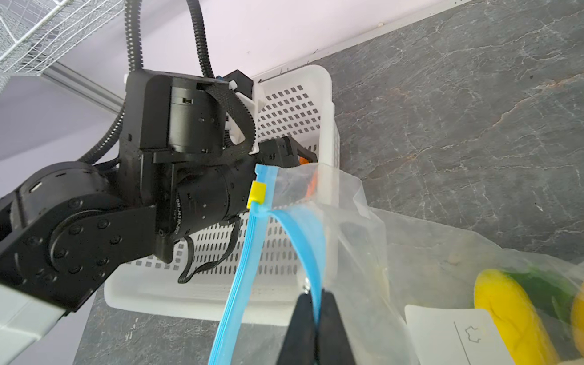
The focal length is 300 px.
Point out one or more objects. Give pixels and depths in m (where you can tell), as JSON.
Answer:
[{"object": "desk", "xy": [529, 67], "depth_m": 0.305}, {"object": "white label", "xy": [464, 358]}, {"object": "clear bag", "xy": [414, 251]}]

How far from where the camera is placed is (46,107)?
0.669 meters

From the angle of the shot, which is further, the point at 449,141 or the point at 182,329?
the point at 182,329

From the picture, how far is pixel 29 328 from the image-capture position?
0.620ft

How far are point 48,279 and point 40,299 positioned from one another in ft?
0.036

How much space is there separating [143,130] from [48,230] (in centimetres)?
6.9

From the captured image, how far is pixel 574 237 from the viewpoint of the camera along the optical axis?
25.1 centimetres

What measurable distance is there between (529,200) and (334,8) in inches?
14.51

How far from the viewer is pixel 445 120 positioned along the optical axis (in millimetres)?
344

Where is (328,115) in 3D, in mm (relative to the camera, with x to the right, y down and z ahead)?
(41, -69, 317)

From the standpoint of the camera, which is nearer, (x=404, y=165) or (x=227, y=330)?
(x=227, y=330)

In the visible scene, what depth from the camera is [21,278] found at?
17.8cm

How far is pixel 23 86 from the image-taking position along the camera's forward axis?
63.8cm

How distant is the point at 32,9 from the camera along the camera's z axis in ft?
1.606

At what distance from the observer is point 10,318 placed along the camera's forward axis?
18.1 centimetres

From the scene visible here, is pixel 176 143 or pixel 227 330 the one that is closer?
pixel 227 330

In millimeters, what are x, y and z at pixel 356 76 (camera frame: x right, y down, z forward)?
(102, -156, 444)

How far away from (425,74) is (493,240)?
0.210 meters
